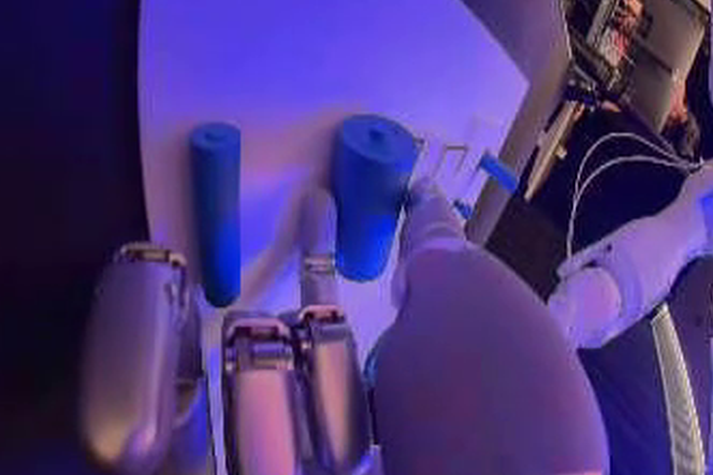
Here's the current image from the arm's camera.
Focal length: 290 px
Estimate the camera-relative 3D coordinates of the thinner blue cylinder. Units: centimetres. Axes: x forward, y right, z up.
(7.3, -4.3, 1.6)
